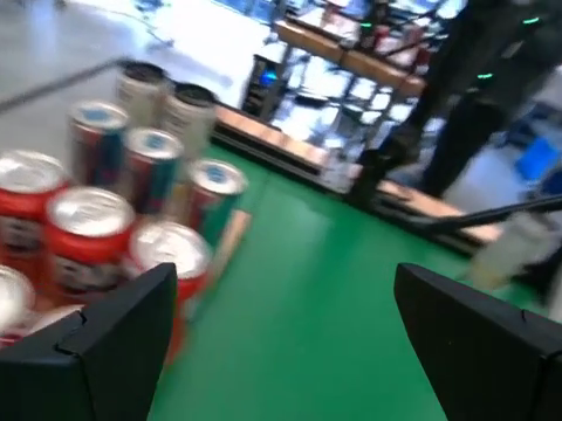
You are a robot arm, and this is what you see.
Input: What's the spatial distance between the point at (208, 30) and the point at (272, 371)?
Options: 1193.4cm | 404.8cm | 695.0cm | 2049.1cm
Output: 404.8cm
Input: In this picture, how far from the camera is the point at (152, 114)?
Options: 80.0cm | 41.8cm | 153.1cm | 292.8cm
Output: 41.8cm
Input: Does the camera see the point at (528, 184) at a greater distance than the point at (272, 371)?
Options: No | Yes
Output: Yes
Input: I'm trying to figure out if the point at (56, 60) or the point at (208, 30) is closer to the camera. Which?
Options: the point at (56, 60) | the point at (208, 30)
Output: the point at (56, 60)
